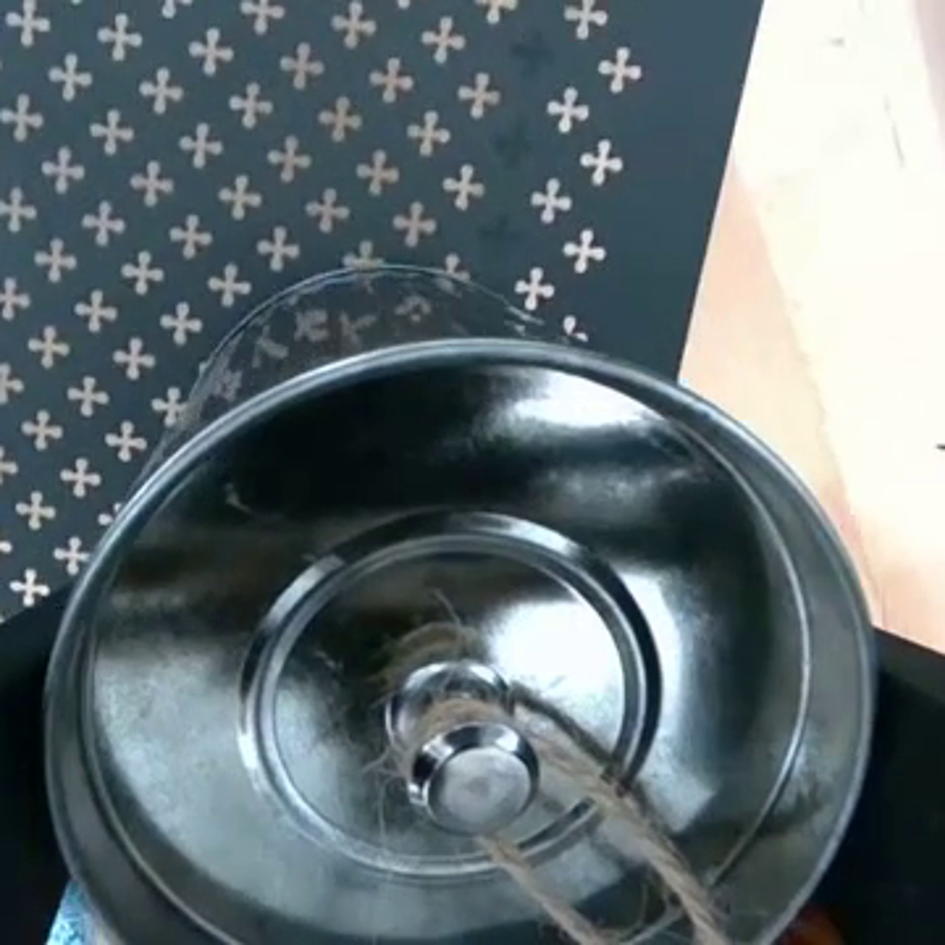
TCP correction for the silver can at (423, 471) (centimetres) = 0 to the left, 3 up
